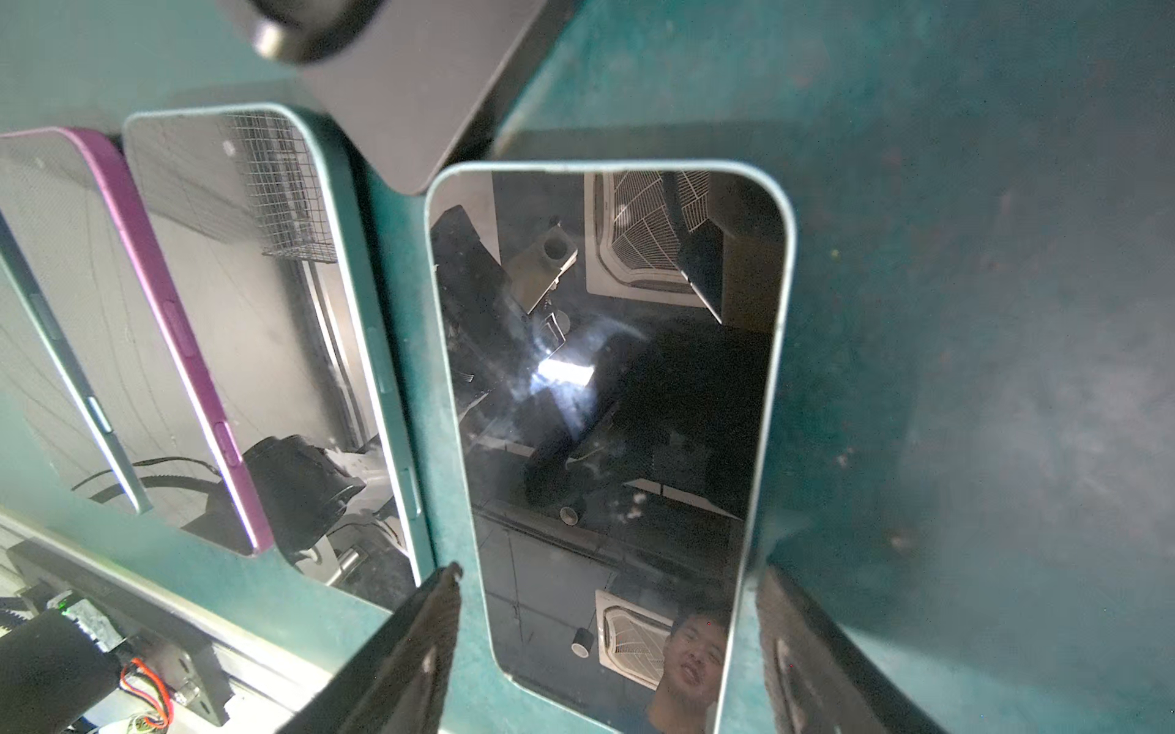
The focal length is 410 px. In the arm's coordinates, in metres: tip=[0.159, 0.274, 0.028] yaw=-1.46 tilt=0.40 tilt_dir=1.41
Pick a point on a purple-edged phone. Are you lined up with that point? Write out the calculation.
Purple-edged phone: at (120, 261)
Spot straight below the gripper: (620, 552)
Error right in the picture ≈ -0.165 m
Error up in the picture ≈ 0.060 m
Picture right, in the arm's axes = (cos(yaw), sin(yaw)) = (cos(-1.46), sin(-1.46)) = (0.111, -0.994)
Picture up, in the arm's axes = (-sin(yaw), cos(yaw)) = (0.994, 0.111)
Move = error right × picture right + error up × picture up = -0.165 × (0.111, -0.994) + 0.060 × (0.994, 0.111) = (0.041, 0.171) m
Target = tip + move = (0.159, 0.274) + (0.041, 0.171) = (0.200, 0.445) m
Distance to move = √(0.041² + 0.171²) = 0.176 m
Lined up (within 0.02 m)? 0.176 ≥ 0.02, so no
